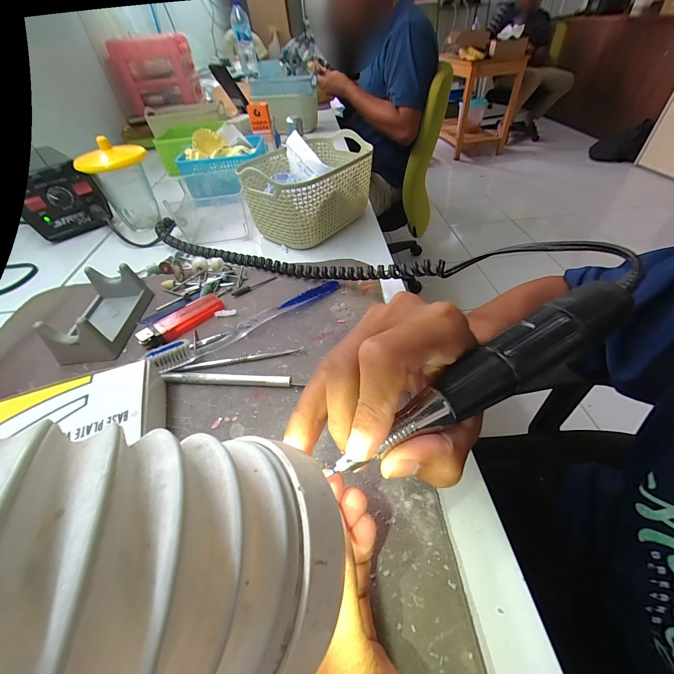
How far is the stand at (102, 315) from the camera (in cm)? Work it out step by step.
Edges: (136, 274), (56, 361)
Real size across the view: about 11.2 cm
Apparent size = sqrt((136 - 56)^2 + (361 - 274)^2) = 118 px
Focal length: about 310 px
Depth = focal length * real size / apparent size = 310 * 11.2 / 118 = 29.4 cm
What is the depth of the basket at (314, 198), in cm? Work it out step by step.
Edges: (243, 195), (372, 148)
Real size across the view: about 18.0 cm
Apparent size = sqrt((372 - 243)^2 + (195 - 148)^2) = 137 px
Depth = focal length * real size / apparent size = 310 * 18.0 / 137 = 40.7 cm
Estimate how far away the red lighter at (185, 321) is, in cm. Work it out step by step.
Edges: (140, 344), (221, 300)
Real size across the view: about 8.8 cm
Apparent size = sqrt((221 - 140)^2 + (344 - 300)^2) = 92 px
Depth = focal length * real size / apparent size = 310 * 8.8 / 92 = 29.7 cm
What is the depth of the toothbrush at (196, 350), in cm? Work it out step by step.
Edges: (150, 363), (336, 290)
Real size across the view: about 18.2 cm
Apparent size = sqrt((336 - 150)^2 + (363 - 290)^2) = 200 px
Depth = focal length * real size / apparent size = 310 * 18.2 / 200 = 28.2 cm
